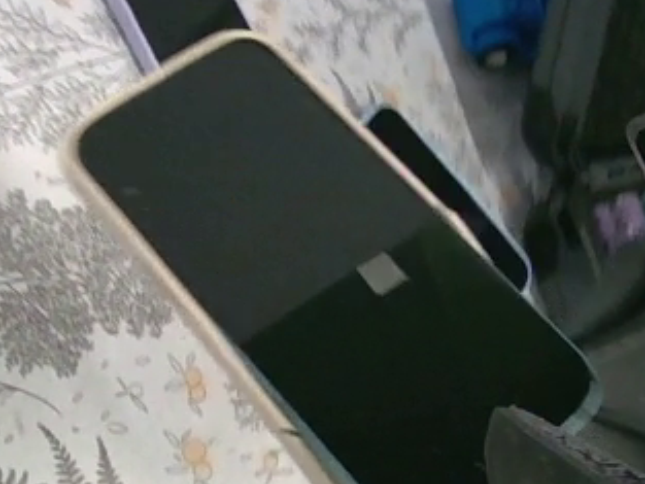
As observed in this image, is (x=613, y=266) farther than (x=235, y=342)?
Yes

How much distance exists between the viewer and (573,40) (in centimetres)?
54.4

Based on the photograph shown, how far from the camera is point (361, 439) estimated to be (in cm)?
21.7

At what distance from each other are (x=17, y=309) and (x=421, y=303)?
8.94 inches

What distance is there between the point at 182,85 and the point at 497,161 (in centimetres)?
39.3

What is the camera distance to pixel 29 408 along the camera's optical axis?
1.244 feet

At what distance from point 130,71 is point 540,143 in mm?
262

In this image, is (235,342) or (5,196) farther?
(5,196)

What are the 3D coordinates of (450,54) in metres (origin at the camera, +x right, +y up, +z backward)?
(0.085, 0.126, -0.623)

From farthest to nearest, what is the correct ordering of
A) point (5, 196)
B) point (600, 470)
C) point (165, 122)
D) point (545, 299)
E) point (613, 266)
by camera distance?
point (545, 299) > point (5, 196) > point (613, 266) > point (165, 122) > point (600, 470)

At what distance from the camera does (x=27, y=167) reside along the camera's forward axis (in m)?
0.42

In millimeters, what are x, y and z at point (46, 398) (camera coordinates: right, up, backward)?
(-125, -70, -386)

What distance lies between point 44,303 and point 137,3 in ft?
0.56

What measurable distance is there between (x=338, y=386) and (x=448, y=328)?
0.110 feet

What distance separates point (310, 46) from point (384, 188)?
1.049 ft

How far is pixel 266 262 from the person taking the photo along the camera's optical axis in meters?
0.23

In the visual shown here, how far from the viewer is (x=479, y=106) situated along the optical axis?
24.55 inches

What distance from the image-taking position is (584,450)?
122mm

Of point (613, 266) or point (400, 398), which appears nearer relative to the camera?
point (400, 398)

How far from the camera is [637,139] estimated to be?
0.33 meters

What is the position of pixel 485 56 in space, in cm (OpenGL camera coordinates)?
(10.8, 12.4, -62.5)

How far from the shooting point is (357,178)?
0.25 m

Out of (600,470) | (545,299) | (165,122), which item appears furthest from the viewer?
(545,299)
